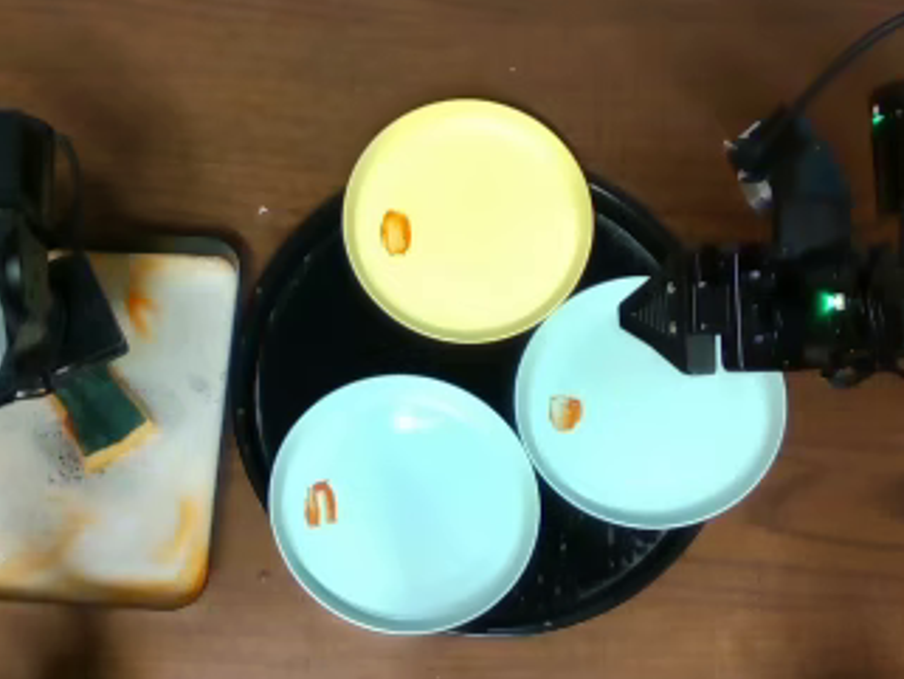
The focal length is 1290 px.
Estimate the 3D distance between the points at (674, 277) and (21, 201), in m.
0.345
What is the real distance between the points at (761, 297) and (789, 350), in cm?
3.3
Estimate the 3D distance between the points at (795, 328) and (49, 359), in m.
0.421
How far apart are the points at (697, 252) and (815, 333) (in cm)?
7.0
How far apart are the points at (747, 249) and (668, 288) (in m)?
0.061
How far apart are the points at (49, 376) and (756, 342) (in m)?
0.413
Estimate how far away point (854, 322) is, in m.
0.609
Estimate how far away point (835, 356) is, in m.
0.632
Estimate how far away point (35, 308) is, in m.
0.645
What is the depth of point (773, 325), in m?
0.645
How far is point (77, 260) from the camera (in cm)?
79.4
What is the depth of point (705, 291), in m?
0.651
